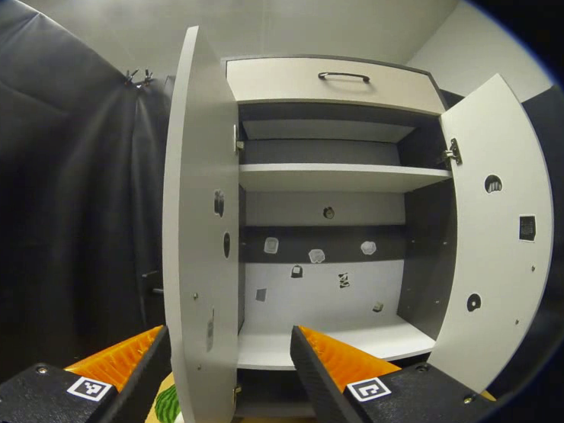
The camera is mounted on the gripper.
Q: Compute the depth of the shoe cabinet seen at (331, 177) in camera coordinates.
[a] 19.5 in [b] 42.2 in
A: a
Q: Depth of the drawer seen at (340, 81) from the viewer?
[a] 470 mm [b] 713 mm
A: a
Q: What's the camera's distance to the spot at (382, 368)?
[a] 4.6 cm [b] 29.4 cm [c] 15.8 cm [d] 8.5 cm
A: d
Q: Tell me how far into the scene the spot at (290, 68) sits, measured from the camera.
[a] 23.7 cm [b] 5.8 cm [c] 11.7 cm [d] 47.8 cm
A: d
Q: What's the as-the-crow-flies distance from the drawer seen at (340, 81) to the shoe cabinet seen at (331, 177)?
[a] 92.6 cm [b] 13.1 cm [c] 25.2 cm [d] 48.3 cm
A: c
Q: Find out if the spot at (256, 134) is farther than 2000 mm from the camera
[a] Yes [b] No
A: b
